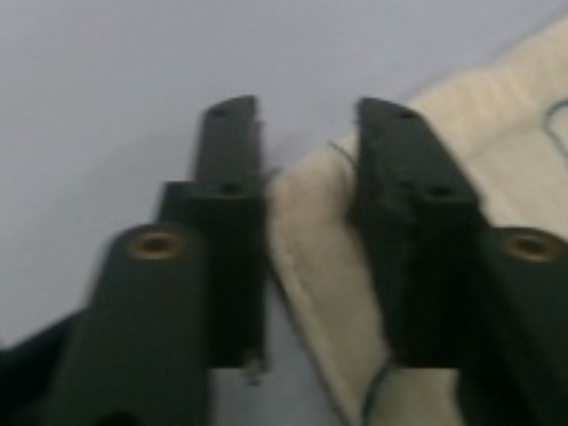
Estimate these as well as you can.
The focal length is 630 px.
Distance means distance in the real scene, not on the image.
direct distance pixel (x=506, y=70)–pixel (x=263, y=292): 0.067m
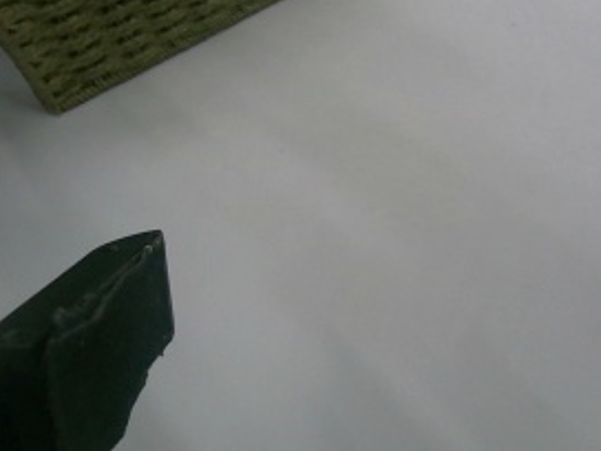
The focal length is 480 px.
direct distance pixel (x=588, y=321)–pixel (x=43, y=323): 0.199m
